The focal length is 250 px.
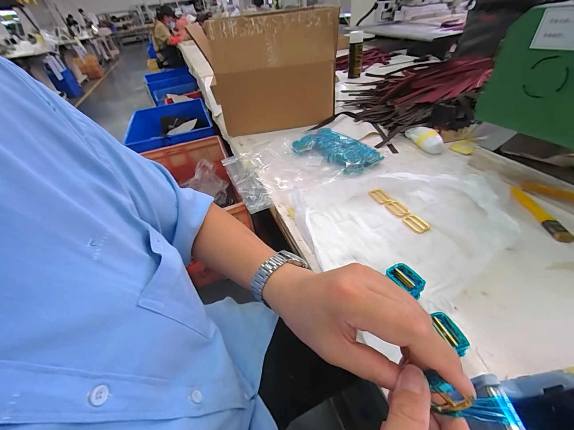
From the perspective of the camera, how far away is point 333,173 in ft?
1.94

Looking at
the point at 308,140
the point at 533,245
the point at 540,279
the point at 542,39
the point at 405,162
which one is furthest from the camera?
the point at 308,140

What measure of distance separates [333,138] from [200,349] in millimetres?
619

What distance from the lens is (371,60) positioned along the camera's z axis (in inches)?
59.32

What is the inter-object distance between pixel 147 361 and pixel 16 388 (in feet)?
0.25

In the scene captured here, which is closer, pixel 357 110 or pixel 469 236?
pixel 469 236

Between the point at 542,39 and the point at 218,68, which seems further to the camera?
the point at 218,68

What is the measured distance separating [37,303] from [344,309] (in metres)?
0.19

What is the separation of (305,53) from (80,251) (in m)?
0.79

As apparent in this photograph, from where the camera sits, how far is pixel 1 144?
0.15 metres

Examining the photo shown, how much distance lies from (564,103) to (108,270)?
20.78 inches

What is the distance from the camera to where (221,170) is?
1.64 metres

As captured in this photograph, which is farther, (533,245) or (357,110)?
(357,110)

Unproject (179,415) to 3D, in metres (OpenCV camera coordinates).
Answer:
(-0.087, 0.163, 0.201)

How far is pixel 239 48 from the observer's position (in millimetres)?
734

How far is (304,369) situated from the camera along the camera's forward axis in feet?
1.42

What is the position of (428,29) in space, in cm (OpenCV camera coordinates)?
(99.3, -130.3, 173.2)

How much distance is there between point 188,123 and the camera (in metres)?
2.32

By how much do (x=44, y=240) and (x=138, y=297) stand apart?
7.2 cm

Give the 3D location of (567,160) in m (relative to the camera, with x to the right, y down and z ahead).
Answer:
(0.516, -0.101, 0.455)

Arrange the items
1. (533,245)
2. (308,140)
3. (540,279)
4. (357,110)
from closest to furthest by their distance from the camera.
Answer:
(540,279), (533,245), (308,140), (357,110)

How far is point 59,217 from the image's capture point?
0.16 meters

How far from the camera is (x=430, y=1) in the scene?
182.0 cm
